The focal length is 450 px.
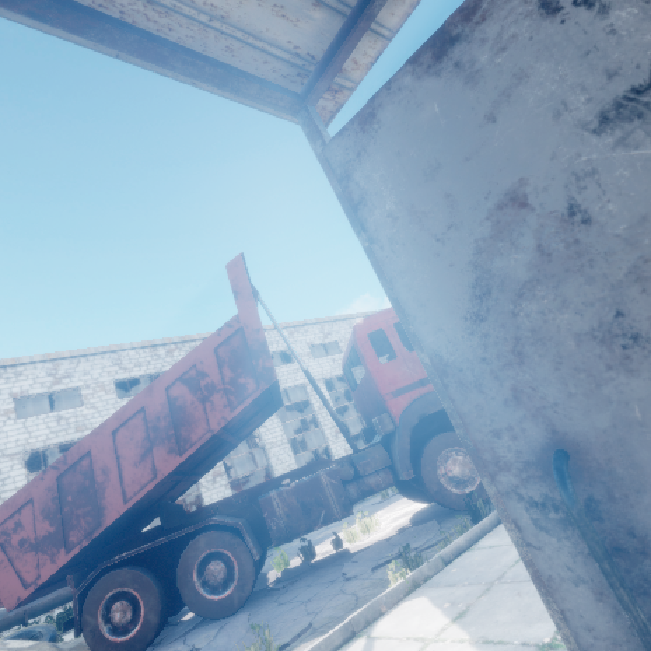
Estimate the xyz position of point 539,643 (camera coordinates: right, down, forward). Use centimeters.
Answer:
(139, 209, 318)

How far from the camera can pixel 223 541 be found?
7.33m

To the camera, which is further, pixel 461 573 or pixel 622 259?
pixel 461 573

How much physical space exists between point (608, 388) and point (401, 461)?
732 centimetres

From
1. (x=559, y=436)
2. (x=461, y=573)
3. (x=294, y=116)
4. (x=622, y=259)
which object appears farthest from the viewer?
(x=461, y=573)

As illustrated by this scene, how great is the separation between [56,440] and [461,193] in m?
23.3

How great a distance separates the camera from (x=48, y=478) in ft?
23.8

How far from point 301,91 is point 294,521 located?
267 inches

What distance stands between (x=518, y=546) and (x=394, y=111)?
1.34m

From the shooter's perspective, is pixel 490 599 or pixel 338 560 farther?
pixel 338 560

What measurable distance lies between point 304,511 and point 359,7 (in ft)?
23.2

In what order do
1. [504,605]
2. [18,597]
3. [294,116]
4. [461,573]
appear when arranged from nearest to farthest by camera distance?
[294,116], [504,605], [461,573], [18,597]

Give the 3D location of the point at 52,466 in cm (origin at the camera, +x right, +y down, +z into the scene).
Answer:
(-469, 241, 732)

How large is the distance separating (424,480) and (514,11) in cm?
773

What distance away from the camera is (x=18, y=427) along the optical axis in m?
19.0

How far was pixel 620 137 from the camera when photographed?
31.8 inches

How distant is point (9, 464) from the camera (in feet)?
59.7

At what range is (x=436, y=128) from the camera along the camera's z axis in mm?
1005

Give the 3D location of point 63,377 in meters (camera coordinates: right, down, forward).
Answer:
(-12.99, 2.54, 21.06)

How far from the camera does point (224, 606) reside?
23.1ft

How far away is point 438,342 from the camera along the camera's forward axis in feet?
3.34

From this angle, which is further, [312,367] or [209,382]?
[312,367]

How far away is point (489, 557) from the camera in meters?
5.24
